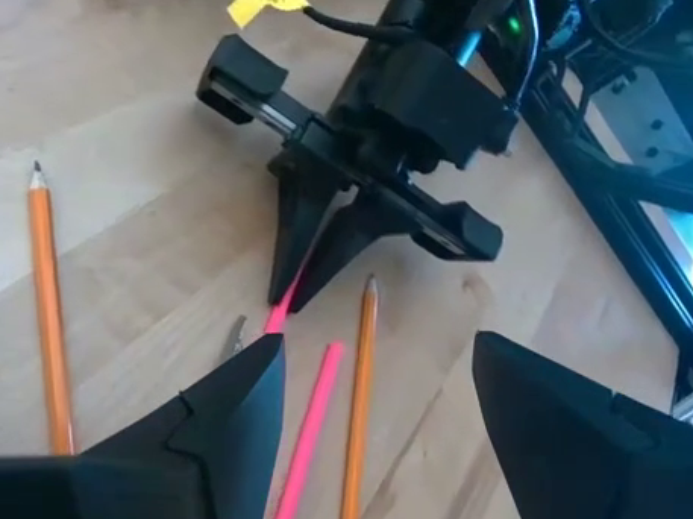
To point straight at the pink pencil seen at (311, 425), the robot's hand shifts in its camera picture down.
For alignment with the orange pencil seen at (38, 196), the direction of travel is left.
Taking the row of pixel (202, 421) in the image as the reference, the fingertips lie above it.
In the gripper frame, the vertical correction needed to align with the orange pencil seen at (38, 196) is 1.5 centimetres up.
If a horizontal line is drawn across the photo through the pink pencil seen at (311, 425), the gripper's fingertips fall above it.
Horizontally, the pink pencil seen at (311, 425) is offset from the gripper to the left.
